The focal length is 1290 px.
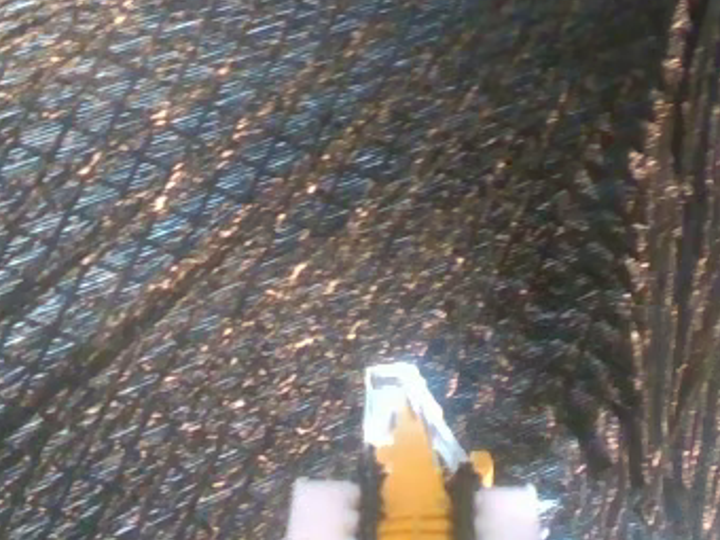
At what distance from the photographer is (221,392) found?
30.8 cm

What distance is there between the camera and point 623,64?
334 mm

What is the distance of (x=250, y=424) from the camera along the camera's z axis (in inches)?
12.13

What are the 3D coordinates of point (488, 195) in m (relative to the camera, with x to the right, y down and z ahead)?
(0.032, -0.019, 0.322)

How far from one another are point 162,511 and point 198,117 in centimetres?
9.3

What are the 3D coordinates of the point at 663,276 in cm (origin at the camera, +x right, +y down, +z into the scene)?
(7.8, 0.2, 32.7)

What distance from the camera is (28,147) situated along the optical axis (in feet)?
1.00

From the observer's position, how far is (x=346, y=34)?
12.61 inches

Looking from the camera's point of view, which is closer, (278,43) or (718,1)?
(278,43)

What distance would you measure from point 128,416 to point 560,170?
0.401 ft

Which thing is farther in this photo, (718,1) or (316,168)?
(718,1)

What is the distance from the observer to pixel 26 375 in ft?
0.99

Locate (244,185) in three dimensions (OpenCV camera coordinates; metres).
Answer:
(-0.028, -0.021, 0.313)

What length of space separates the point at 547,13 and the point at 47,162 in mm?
131

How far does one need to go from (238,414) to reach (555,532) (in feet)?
0.27

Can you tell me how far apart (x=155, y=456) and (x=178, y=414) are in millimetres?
11

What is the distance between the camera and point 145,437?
0.997ft

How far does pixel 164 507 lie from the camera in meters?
0.30

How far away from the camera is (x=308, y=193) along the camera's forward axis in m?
0.32

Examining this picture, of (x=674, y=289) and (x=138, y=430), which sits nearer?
(x=138, y=430)

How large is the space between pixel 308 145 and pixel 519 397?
0.265 feet
